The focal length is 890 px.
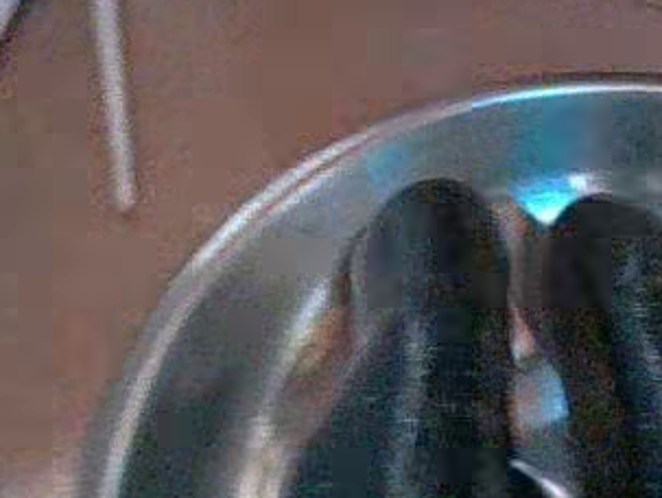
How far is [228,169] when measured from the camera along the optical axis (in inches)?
8.63

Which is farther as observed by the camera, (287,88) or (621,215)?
(287,88)

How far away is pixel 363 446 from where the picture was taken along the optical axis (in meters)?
0.07

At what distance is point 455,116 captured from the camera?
179 mm

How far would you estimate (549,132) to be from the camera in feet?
0.58

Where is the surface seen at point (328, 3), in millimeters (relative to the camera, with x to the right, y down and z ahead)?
(0, -72, 256)

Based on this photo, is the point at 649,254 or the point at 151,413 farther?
the point at 151,413

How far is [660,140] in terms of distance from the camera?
0.564ft

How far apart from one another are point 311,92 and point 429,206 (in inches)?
5.79

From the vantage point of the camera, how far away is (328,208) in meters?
0.17

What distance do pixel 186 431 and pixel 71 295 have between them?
65 mm

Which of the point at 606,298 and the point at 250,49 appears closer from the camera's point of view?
the point at 606,298

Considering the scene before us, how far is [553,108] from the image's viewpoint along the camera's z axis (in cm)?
17.7

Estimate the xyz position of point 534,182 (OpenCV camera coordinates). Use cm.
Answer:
(4.2, -1.4, 17.8)

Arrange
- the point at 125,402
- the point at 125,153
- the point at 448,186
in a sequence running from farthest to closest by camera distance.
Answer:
the point at 125,153 → the point at 125,402 → the point at 448,186

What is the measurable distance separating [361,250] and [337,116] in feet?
0.44

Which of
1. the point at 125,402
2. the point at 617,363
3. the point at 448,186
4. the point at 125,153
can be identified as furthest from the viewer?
the point at 125,153

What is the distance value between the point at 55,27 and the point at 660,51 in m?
0.17

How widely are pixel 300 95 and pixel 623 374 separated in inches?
6.96

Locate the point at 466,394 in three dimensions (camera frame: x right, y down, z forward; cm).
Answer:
(1.0, 1.1, 6.5)

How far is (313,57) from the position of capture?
9.52 inches

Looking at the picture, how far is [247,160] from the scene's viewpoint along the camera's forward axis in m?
0.22
